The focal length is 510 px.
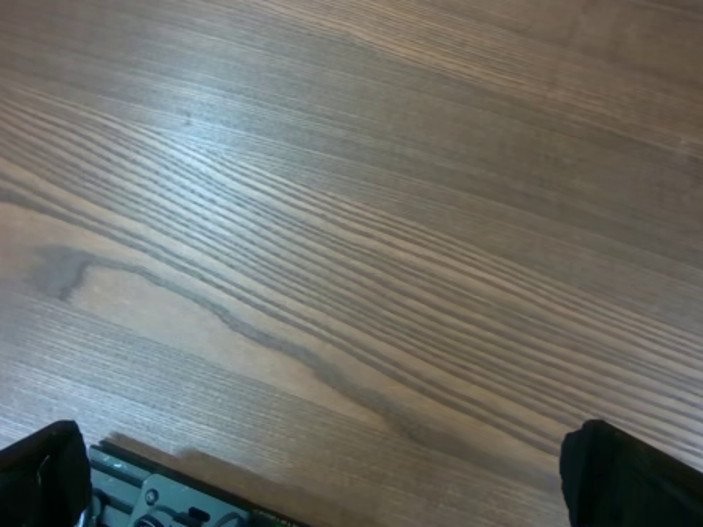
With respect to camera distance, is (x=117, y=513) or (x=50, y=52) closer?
(x=117, y=513)

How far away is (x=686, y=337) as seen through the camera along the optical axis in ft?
1.212

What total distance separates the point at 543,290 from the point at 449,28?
215 millimetres

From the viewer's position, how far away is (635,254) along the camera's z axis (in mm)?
377

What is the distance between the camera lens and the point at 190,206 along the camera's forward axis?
0.389 metres

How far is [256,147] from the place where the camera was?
393 millimetres

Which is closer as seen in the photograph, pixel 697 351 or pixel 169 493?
pixel 169 493

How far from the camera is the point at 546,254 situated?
0.378m

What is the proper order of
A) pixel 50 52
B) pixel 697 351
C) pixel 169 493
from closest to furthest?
pixel 169 493 < pixel 697 351 < pixel 50 52

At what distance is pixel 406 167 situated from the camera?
0.388 metres

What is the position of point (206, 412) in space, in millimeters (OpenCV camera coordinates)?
(-108, 110, 370)

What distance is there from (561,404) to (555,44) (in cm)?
27.3

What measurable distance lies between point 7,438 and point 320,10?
0.412m

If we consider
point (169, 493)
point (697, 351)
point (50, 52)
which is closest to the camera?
point (169, 493)

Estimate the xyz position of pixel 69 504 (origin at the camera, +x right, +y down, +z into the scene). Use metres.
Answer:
(-0.051, 0.043, 0.088)

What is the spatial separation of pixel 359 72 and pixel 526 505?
344mm

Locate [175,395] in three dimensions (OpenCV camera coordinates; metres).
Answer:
(-0.132, 0.098, 0.372)

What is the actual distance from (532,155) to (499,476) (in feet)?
0.778

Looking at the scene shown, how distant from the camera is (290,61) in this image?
0.400 metres

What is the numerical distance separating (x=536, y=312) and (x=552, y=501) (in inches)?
5.25

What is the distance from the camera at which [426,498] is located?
0.361 metres

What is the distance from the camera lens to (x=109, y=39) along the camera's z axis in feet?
1.336
